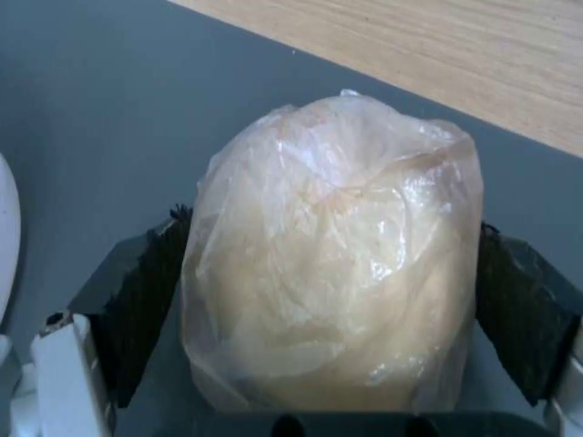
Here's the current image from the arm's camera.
Point to the beige paper ball. If something is missing from the image, reply n/a.
(331, 255)
i need the depth for the spot at (175, 229)
(in metres) Tell me briefly.
Close to 0.107 m.
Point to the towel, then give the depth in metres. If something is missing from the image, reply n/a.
n/a
